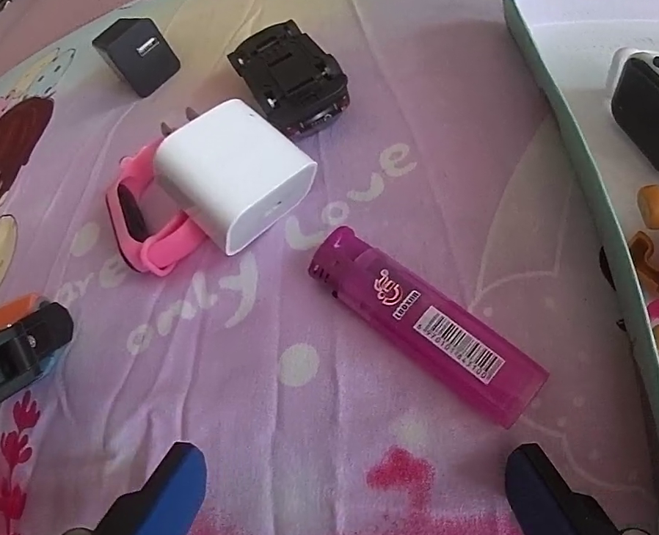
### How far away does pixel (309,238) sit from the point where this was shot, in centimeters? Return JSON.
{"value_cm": 16.0}

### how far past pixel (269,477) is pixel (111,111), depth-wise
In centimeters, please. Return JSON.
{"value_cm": 11.5}

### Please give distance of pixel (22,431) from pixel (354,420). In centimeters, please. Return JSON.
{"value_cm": 15.6}

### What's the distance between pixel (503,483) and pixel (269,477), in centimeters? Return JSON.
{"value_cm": 6.9}

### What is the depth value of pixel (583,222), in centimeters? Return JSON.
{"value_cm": 13.0}

